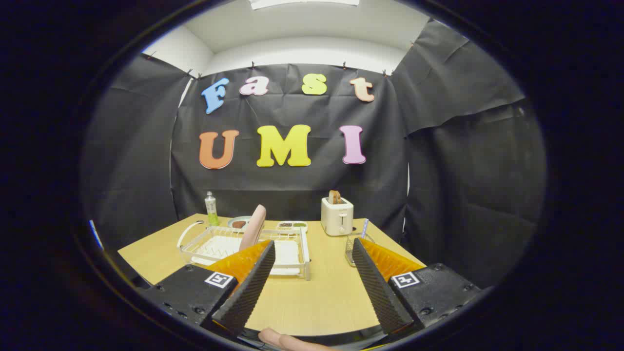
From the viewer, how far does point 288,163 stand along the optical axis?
38.20 inches

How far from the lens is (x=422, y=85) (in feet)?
2.033

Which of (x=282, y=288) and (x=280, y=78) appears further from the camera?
(x=280, y=78)

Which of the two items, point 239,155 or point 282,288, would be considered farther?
point 239,155

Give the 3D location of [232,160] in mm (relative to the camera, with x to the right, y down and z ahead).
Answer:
(-545, -145, 916)

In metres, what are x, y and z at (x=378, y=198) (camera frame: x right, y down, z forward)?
(0.425, 0.147, 1.022)

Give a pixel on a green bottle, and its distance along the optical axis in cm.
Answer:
(211, 208), 68.4 cm

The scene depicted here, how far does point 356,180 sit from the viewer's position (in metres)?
1.013

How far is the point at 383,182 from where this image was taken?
1.018 meters

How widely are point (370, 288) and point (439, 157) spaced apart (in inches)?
35.62

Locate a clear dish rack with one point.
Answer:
(214, 243)

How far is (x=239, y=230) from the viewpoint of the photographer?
1.805 ft

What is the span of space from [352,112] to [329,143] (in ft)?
1.049

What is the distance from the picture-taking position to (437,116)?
598mm

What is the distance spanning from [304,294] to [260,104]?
1.167 m

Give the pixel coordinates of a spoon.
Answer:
[364, 227]

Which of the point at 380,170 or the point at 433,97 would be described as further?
the point at 380,170

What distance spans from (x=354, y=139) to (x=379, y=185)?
1.280 ft

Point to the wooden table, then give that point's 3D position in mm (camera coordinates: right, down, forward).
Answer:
[312,292], at (-10, 316, 283)

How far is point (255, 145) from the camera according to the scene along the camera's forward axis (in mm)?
936

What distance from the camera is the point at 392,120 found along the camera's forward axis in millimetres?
993

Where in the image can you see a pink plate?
(253, 226)

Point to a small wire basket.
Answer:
(350, 246)
